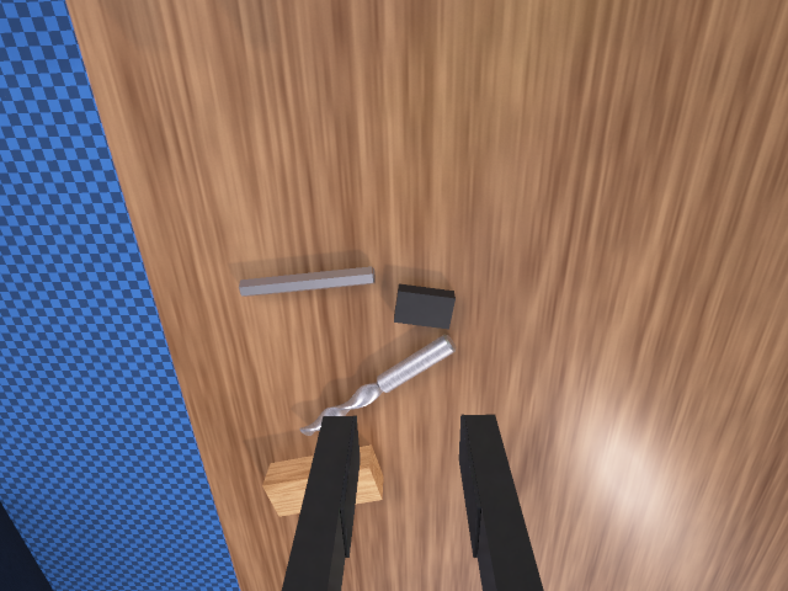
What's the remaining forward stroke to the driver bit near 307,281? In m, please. Approx. 0.10 m.
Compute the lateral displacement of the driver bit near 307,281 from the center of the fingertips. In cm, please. 5 cm to the left to line up with the driver bit near 307,281.
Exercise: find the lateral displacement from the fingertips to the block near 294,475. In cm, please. Best guess: 7 cm to the left.
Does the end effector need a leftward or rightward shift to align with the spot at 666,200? Right, that's it.
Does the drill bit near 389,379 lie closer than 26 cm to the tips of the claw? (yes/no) Yes
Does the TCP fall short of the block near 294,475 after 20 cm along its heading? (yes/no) No
